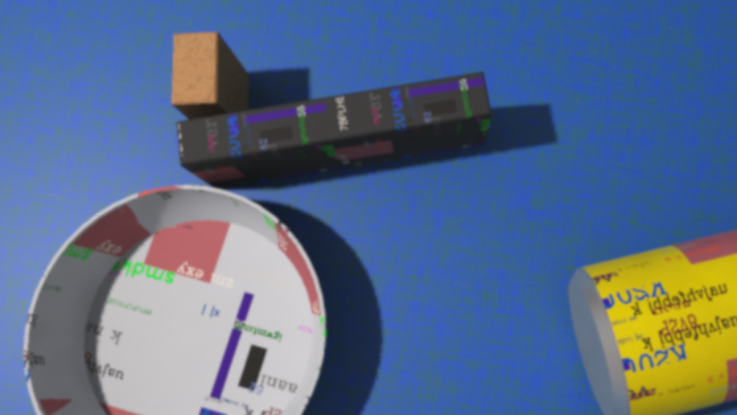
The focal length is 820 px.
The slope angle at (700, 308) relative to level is 10 deg.
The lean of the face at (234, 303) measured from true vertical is 90 deg.
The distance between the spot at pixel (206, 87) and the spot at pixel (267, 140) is 3 cm.
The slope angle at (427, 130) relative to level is 89 deg.
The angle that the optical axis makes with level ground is 80 deg.
